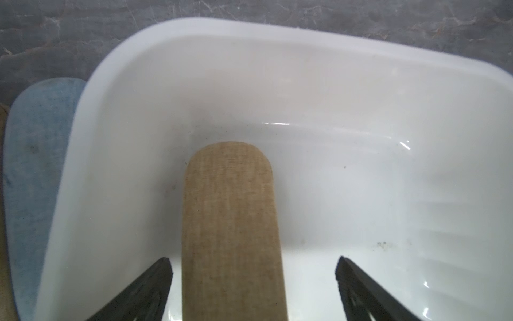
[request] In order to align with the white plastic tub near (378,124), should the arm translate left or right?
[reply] The side of the gripper that the white plastic tub near (378,124) is on is the right.
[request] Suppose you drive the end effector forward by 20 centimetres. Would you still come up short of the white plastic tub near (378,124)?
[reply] no
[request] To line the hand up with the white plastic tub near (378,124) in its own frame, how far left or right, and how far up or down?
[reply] To center the white plastic tub near (378,124) on the tool axis, the gripper moves 10.3 centimetres to the right and 4.7 centimetres up.
